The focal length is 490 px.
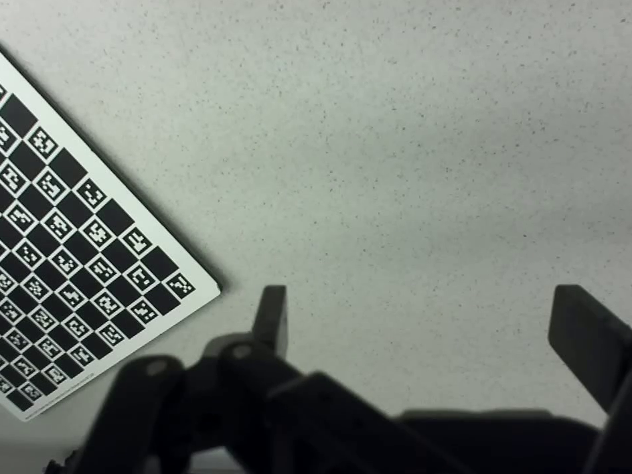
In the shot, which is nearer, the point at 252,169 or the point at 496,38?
the point at 496,38

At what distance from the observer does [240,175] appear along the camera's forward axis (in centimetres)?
44.9

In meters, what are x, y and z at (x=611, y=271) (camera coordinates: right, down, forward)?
(0.255, 0.030, 0.420)

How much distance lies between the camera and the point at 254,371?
0.109 metres

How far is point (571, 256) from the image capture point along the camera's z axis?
42.1 cm

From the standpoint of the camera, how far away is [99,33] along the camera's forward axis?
409 mm

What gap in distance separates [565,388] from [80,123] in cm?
53.7

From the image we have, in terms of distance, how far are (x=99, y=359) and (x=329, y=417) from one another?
1.822 ft

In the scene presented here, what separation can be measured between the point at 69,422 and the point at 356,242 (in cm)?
49.8

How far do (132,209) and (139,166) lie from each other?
43mm

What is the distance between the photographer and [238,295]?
0.518 m

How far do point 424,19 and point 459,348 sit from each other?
1.020ft

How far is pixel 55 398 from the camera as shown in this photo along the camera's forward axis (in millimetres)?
619

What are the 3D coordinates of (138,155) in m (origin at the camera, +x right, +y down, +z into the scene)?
(-0.166, -0.076, 0.461)

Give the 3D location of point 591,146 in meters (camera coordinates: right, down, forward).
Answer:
(0.211, -0.069, 0.375)

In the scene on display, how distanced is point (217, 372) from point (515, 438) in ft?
0.209

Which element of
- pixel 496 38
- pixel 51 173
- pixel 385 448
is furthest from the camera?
pixel 51 173

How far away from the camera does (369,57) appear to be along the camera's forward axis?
37.7 cm

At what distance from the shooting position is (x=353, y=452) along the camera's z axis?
0.078 meters

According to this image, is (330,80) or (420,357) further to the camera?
(420,357)

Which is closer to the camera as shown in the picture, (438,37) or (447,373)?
(438,37)

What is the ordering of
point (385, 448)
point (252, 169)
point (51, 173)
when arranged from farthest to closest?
point (51, 173) → point (252, 169) → point (385, 448)

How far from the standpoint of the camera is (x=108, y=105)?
1.446 feet
